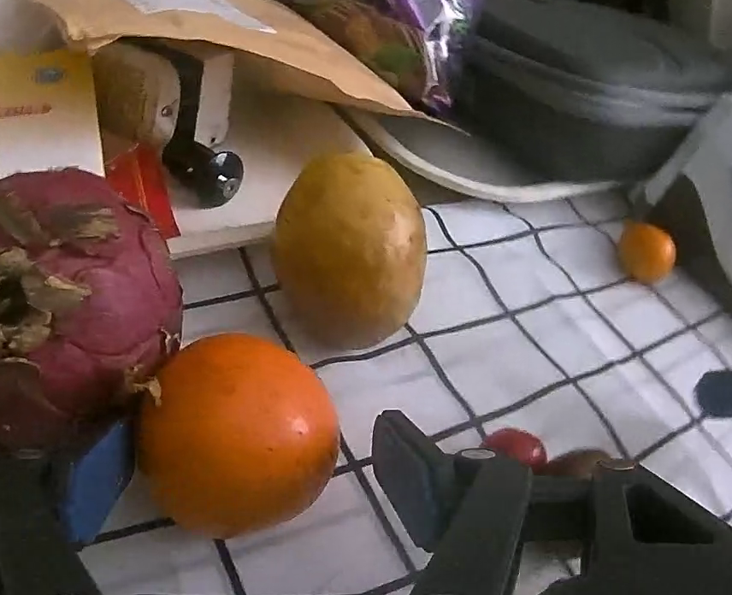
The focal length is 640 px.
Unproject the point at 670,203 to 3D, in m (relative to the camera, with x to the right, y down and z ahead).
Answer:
(0.161, -0.047, 0.302)

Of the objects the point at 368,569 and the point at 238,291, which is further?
the point at 238,291

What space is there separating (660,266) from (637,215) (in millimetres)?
48

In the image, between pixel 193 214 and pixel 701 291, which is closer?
pixel 193 214

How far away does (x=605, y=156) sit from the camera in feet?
0.97

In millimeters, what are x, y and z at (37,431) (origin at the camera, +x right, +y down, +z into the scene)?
(-74, 32, 130)

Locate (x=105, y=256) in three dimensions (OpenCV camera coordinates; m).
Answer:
(-0.058, -0.009, 0.134)

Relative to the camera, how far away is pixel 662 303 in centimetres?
28.1

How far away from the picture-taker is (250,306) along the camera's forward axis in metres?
0.22

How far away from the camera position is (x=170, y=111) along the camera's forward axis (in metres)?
0.26

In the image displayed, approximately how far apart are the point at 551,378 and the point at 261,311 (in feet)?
0.36

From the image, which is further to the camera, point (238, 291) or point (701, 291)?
point (701, 291)

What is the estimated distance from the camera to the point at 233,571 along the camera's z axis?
154 mm

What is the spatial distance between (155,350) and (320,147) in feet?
0.57

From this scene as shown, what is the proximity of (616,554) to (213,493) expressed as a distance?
0.09 m

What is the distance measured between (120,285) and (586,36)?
284 millimetres

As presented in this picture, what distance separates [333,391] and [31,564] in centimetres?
14.4

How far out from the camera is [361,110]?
316 mm

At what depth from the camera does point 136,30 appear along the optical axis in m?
0.17

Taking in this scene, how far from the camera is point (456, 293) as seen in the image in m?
0.25

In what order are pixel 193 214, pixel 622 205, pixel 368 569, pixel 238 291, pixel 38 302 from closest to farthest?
pixel 38 302, pixel 368 569, pixel 238 291, pixel 193 214, pixel 622 205

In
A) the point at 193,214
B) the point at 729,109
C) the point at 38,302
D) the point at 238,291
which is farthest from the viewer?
the point at 729,109

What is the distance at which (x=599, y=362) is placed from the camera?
0.796ft
